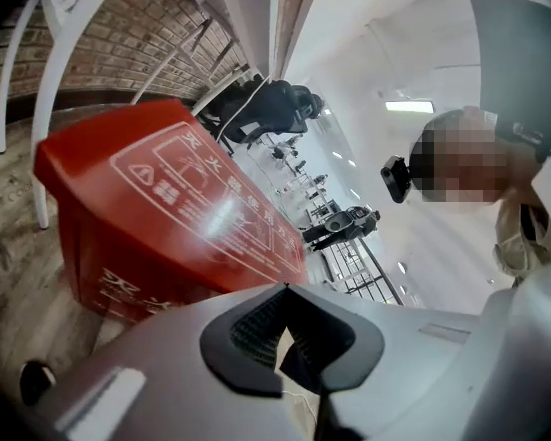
Q: What's the range from the camera to the spot at pixel x=297, y=114, in centimeters? Return JSON.
A: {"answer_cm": 97.1}
Q: How far is it from the spot at pixel x=339, y=75 over to the spot at pixel x=226, y=196, in centimeters? Return JSON.
A: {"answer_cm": 409.3}
Q: The spot at pixel x=268, y=120 is less than 200 cm from camera, true? Return JSON.
A: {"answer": true}
Q: Quick one: depth of the spot at pixel x=226, y=196, in centimeters? Return JSON.
A: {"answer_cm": 17.3}
